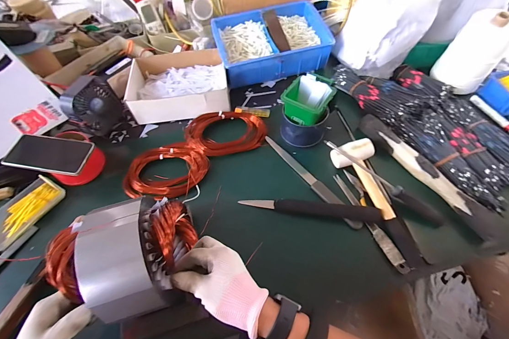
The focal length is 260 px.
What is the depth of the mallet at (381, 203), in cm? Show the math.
Edges: (330, 141), (415, 268)
Physical size parallel to the image plane ~ 29.3 cm
Size in the image = sqrt((415 - 330)**2 + (268 - 141)**2) = 153 px
Distance = focal length * physical size / size in the image = 260 * 29.3 / 153 = 49.8 cm
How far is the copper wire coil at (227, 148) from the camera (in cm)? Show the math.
Edges: (184, 136), (267, 130)
Physical size parallel to the image plane ~ 19.7 cm
Size in the image = sqrt((267 - 184)**2 + (136 - 130)**2) = 83 px
Distance = focal length * physical size / size in the image = 260 * 19.7 / 83 = 61.7 cm
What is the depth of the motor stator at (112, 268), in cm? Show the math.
Edges: (47, 247), (193, 246)
Physical size parallel to the image plane ~ 19.5 cm
Size in the image = sqrt((193 - 47)**2 + (247 - 246)**2) = 146 px
Distance = focal length * physical size / size in the image = 260 * 19.5 / 146 = 34.7 cm
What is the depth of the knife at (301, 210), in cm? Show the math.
Edges: (238, 201), (382, 216)
Physical size parallel to the image plane ~ 28.5 cm
Size in the image = sqrt((382 - 238)**2 + (216 - 201)**2) = 145 px
Distance = focal length * physical size / size in the image = 260 * 28.5 / 145 = 51.1 cm
